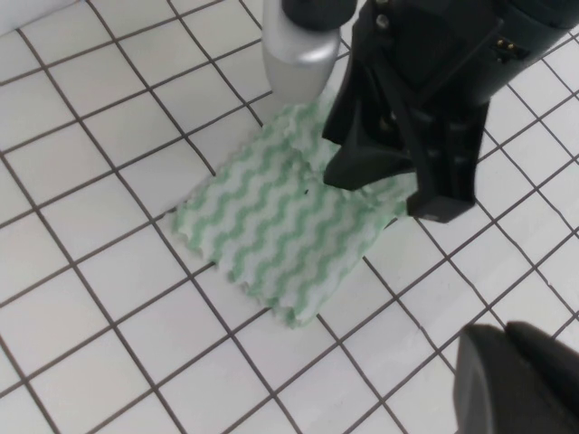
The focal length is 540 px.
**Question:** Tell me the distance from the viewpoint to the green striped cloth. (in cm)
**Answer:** 33.1 centimetres

